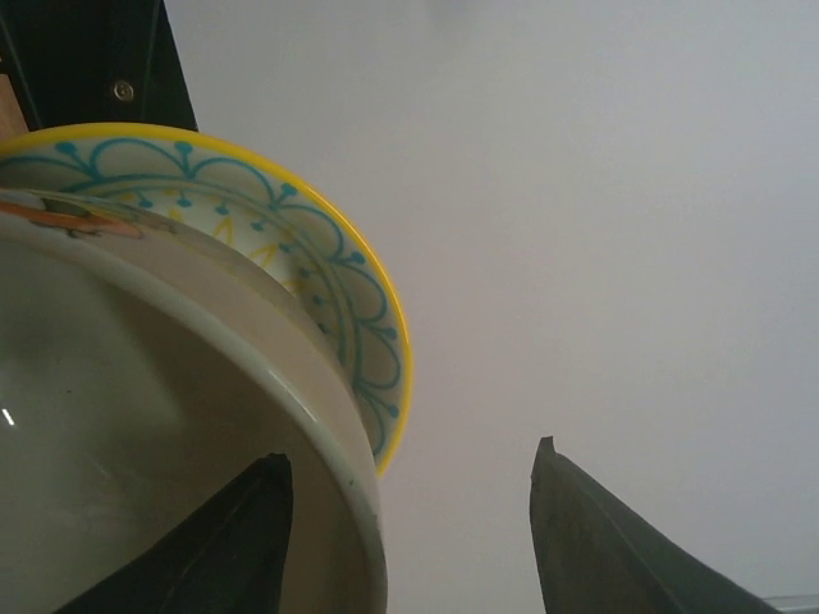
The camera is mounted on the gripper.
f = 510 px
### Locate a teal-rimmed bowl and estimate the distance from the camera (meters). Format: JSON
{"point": [320, 243], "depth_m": 0.131}

